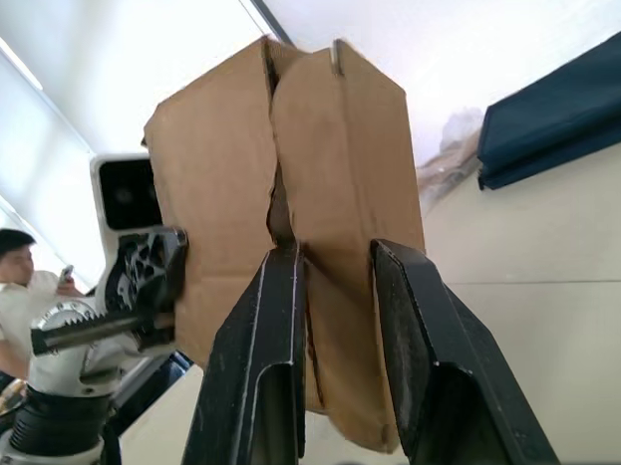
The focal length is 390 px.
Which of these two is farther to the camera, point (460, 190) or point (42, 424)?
point (460, 190)

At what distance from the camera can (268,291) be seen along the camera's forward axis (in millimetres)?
71

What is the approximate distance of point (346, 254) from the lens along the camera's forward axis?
0.095 m

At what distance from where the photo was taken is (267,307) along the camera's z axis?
0.222 feet

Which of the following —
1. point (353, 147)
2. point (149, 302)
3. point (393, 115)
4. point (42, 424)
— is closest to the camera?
point (353, 147)

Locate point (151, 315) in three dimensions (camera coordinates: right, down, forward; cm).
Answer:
(-7.4, 3.9, 18.1)

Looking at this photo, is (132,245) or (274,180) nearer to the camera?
(274,180)

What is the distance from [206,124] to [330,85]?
0.161 feet

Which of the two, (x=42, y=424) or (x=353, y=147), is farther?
(x=42, y=424)

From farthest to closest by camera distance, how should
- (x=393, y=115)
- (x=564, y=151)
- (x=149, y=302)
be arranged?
(x=564, y=151) → (x=149, y=302) → (x=393, y=115)

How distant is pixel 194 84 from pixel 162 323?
0.112m

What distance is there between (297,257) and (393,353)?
0.027m

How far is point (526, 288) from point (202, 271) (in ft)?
0.965

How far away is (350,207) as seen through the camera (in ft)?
0.303

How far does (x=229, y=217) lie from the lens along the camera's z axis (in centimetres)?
12.3

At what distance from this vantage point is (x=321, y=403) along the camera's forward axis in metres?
0.108

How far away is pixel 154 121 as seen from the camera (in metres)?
0.151

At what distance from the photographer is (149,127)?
0.509 feet

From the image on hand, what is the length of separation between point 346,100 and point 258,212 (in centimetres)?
4.0

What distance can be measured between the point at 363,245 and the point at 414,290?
2.5 cm

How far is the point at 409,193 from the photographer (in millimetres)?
138

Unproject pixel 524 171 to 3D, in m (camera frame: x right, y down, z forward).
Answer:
(0.272, -0.077, 0.487)

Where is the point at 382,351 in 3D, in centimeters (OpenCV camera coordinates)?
(1.7, 2.8, 9.1)
